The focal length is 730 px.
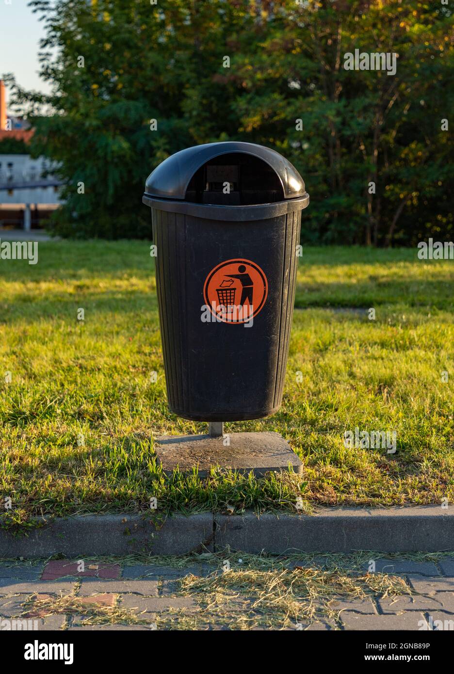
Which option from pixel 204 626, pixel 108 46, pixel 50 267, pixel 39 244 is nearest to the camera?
pixel 204 626

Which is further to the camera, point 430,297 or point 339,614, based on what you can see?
point 430,297

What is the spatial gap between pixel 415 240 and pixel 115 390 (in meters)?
14.7

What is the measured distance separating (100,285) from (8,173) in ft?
189

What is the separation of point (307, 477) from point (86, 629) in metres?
1.39

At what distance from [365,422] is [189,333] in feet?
4.56

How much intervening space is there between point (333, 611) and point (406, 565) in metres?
0.56

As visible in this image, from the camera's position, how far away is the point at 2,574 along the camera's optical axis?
3.15 m

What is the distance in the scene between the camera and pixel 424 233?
18.4 m

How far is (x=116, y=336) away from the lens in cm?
629

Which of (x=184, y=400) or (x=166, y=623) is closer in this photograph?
(x=166, y=623)

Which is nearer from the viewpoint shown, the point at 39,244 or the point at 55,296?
the point at 55,296

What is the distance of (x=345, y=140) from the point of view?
55.1 ft

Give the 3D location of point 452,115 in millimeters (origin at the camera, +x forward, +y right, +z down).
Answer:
(15320, 4748, -4667)

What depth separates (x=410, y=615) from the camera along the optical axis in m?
2.81

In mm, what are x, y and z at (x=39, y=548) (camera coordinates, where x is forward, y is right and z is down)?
(3311, -852, 962)

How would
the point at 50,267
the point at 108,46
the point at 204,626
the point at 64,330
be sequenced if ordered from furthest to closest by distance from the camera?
the point at 108,46
the point at 50,267
the point at 64,330
the point at 204,626

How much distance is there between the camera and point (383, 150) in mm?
17109

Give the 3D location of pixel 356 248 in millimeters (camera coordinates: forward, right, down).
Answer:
(14117, 2505, -1715)

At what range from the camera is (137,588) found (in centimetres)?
301

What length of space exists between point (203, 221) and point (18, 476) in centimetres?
156

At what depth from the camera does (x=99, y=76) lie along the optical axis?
2020 cm

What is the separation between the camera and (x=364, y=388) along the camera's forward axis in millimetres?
4934
